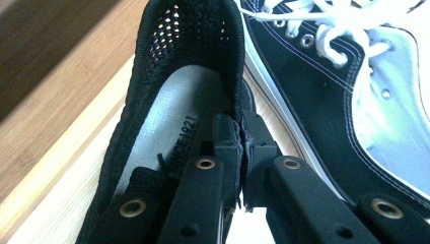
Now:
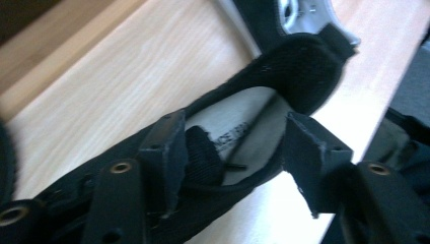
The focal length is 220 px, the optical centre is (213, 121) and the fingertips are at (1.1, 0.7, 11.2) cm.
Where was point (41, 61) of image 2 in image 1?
[30, 169]
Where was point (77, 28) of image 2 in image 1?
[72, 116]
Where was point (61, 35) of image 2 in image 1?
[53, 125]
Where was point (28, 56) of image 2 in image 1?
[16, 157]
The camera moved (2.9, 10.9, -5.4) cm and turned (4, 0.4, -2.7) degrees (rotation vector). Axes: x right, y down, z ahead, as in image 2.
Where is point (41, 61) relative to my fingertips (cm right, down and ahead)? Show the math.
Same point in image 1: (30, 169)
Lens distortion: small
Without the rotation = (30, 169) rotated by (-4, -0.4, 2.7) degrees = (22, 177)
Disparity in y = 177 - 61 = 116 px
Pixels from centre = 177 - 121 = 56 px
Depth = (focal length * move down - pixels from centre * move ahead) / disparity = (220 * 10.9 - 56 * (-5.4)) / 116 = (2398 - (-302.4)) / 116 = 2700.4 / 116 = 23.3 cm
Right of the camera ~ -18.5 cm
Down from the camera ~ -6.4 cm
From the fingertips = (right, down, depth) - fingertips = (-18.5, -6.4, 23.3) - (1.1, 0.7, 11.2) = (-19.6, -7.1, 12.1) cm
If I closed now, would that point be between the fingertips? no
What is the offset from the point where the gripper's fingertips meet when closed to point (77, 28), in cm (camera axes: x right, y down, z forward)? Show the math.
Same point in image 1: (72, 116)
Lens distortion: small
Without the rotation = (72, 116) rotated by (-4, -0.4, 2.7) degrees = (70, 125)
Disparity in y = 125 - 28 = 97 px
Pixels from centre = 125 - 121 = 4 px
Depth = (focal length * move down - pixels from centre * move ahead) / disparity = (220 * 10.9 - 4 * (-5.4)) / 97 = (2398 - (-21.6)) / 97 = 2419.6 / 97 = 24.9 cm
Right of the camera ~ -15.6 cm
Down from the camera ~ -10.6 cm
From the fingertips = (right, down, depth) - fingertips = (-15.6, -10.6, 24.9) - (1.1, 0.7, 11.2) = (-16.7, -11.3, 13.7) cm
If I closed now, would that point be between the fingertips? no
